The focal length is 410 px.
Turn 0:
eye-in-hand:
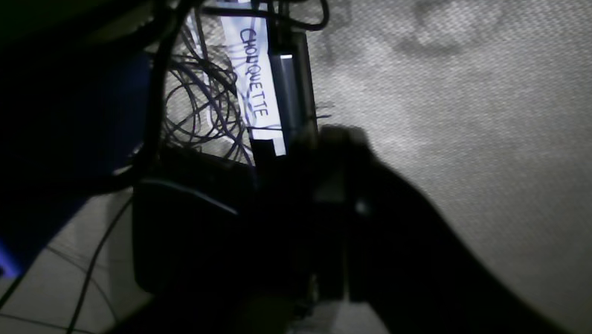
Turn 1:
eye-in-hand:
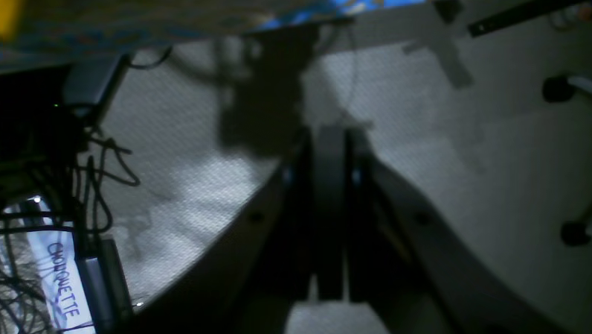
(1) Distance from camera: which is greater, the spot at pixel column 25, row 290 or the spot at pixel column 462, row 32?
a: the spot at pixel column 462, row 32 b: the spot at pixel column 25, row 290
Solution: a
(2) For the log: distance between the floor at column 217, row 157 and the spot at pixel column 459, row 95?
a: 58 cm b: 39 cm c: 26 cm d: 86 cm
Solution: a
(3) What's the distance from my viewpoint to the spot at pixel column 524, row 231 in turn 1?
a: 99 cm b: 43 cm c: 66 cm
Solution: a
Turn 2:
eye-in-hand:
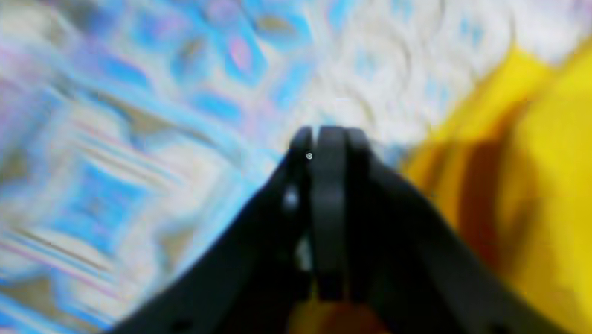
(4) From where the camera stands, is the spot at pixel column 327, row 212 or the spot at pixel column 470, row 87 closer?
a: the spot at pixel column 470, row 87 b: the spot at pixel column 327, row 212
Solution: b
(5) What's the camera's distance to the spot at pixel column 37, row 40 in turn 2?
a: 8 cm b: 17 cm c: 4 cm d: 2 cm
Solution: b
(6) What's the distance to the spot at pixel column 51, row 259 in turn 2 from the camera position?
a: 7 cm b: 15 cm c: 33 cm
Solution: b
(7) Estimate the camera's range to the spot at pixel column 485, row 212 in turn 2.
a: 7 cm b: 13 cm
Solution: b
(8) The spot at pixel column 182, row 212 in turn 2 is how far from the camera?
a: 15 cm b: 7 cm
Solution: a
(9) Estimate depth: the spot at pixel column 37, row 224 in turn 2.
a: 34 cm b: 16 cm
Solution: b
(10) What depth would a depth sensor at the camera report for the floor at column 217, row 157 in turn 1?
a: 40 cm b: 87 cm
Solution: b
